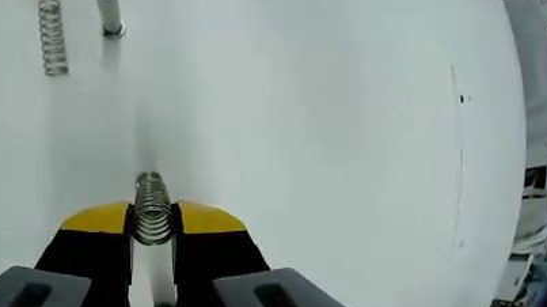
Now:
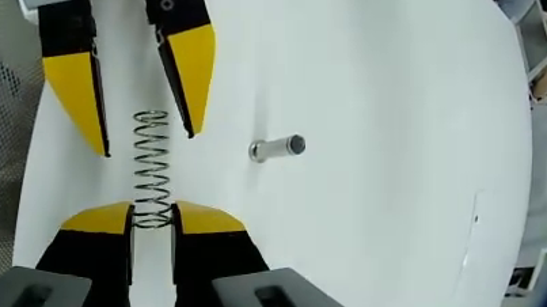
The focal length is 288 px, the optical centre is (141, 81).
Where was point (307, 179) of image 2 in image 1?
[174, 52]
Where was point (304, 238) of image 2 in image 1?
[190, 122]
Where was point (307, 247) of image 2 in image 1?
[198, 135]
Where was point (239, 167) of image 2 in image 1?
[85, 51]
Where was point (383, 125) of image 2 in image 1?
out of view
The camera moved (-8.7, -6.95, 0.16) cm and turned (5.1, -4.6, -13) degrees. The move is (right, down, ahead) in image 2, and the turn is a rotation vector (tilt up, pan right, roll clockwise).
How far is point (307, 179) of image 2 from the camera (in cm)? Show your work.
In image 1: (174, 52)
Lens distortion: too large to triangulate
Depth ~ 18.2 cm
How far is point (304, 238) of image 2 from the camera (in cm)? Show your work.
In image 1: (190, 122)
Lens distortion: too large to triangulate
Depth ~ 16.7 cm
